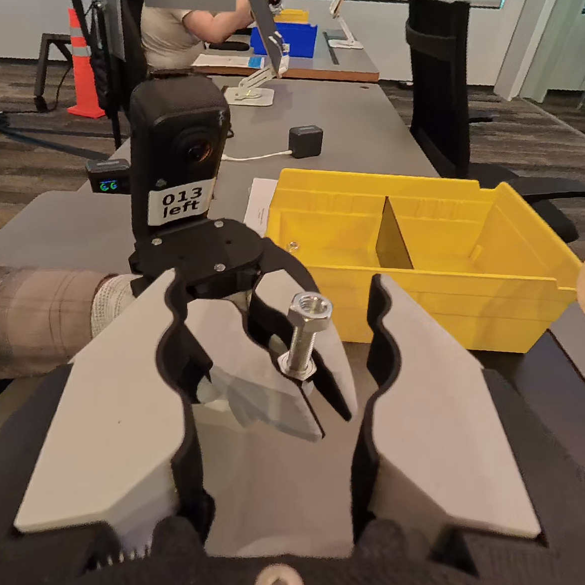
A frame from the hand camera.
<question>What's the distance to the spot at pixel (423, 455) from the camera position? No need to be exact.</question>
<answer>About 7 cm</answer>
<question>I want to know how far the spot at pixel (113, 452) is from the camera. No need to be exact.</question>
<answer>About 7 cm</answer>
<question>Range to the spot at pixel (67, 465)? No need to be exact.</question>
<answer>About 7 cm</answer>
<question>Estimate the camera's range to the spot at pixel (547, 161). No need to be exact.</question>
<answer>About 316 cm</answer>
<question>depth of the spot at pixel (465, 201)
No need to be exact.</question>
<answer>About 53 cm</answer>
<question>The spot at pixel (415, 310) or the spot at pixel (416, 469), farther from camera?</question>
<answer>The spot at pixel (415, 310)</answer>
